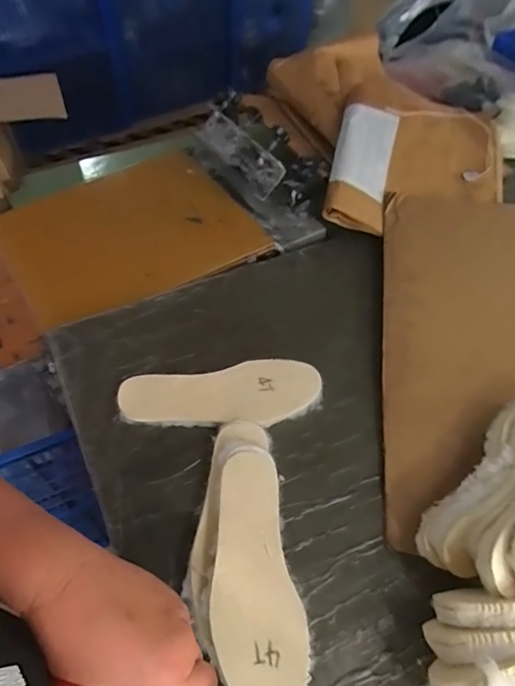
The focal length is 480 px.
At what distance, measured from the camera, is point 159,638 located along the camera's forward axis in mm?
245

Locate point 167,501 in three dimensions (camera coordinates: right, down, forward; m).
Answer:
(-0.105, 0.186, 0.530)

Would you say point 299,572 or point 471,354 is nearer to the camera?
point 299,572

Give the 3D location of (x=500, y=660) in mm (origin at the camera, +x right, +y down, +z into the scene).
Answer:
(206, 271, 392)

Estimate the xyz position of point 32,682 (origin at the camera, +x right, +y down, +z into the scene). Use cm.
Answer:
(-10.9, 16.4, 20.6)

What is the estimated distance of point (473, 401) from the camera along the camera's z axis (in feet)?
2.013

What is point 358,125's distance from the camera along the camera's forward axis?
871 millimetres

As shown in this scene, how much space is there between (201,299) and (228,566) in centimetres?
39.0

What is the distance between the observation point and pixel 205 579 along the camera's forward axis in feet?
1.493

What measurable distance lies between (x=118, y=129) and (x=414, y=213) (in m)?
2.138

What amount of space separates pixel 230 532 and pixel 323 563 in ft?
0.371

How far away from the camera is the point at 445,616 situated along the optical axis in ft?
1.414

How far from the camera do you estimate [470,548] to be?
0.462m

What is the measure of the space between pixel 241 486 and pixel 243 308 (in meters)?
0.281

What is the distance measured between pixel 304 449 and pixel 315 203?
1.467 ft

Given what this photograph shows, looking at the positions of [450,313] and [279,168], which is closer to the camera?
[450,313]

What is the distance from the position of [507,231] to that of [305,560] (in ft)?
2.084

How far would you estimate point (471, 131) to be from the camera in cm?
91.7

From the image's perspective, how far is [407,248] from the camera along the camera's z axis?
0.791 m

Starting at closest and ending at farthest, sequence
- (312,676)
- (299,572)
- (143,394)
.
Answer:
(312,676), (299,572), (143,394)

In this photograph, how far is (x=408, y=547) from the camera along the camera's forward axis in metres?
0.519

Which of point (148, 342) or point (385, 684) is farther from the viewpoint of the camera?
point (148, 342)

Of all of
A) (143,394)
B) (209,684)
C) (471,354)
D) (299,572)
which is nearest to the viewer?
(209,684)
